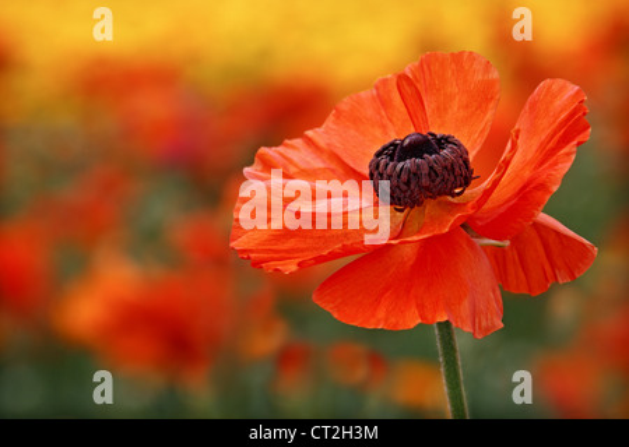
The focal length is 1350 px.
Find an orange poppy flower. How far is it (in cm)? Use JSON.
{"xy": [440, 192], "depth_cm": 31.5}
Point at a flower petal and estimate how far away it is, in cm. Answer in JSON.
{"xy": [417, 287], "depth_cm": 28.9}
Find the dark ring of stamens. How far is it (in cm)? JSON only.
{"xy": [421, 168], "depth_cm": 30.7}
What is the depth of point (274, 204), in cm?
31.7
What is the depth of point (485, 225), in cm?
29.3
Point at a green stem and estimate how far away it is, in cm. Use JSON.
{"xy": [452, 369], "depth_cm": 26.7}
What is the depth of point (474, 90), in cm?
31.6
